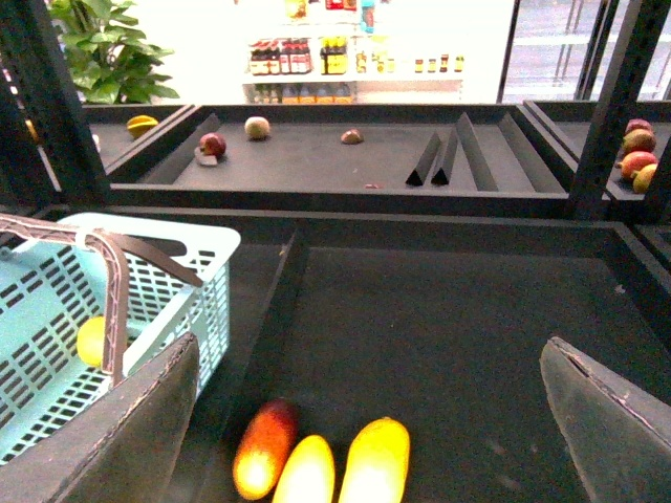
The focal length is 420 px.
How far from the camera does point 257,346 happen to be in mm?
576

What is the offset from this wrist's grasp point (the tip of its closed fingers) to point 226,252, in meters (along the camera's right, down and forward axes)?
(-0.140, -0.028, 0.405)

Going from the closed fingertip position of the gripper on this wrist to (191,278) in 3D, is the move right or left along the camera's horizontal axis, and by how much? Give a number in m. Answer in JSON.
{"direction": "left", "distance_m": 0.164}

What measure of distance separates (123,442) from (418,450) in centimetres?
49.0

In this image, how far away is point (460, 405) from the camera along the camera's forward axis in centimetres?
54.5

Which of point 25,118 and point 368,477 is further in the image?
point 25,118

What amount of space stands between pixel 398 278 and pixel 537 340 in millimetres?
255

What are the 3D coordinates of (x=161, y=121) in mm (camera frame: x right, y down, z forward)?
(-650, -507, 1551)

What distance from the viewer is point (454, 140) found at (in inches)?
53.31

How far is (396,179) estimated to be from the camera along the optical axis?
1.15 meters

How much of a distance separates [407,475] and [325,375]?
0.17 m

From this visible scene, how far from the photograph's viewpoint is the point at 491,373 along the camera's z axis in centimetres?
58.7

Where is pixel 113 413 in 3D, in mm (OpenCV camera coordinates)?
(-38, 27, 71)

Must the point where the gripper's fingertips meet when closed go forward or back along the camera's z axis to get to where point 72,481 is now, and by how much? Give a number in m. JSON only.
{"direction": "back", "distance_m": 0.042}

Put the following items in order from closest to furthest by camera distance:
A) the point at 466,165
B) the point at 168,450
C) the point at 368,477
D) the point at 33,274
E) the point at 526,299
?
the point at 168,450, the point at 368,477, the point at 33,274, the point at 526,299, the point at 466,165

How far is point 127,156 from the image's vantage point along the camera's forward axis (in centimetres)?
115.8

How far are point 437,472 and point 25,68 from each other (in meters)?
0.97

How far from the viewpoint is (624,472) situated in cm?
7.5

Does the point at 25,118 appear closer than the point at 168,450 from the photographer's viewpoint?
No

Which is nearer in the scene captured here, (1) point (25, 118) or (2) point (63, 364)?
(2) point (63, 364)

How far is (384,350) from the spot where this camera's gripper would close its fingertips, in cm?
54.6

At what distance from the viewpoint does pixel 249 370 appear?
1.765 feet

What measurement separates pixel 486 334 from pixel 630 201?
1.513 ft

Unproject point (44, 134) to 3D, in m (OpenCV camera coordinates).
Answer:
(-0.601, -0.252, 0.853)

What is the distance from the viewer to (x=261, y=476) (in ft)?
1.43

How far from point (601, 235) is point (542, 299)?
200 millimetres

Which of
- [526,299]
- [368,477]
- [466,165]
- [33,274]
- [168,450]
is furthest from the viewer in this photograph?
[466,165]
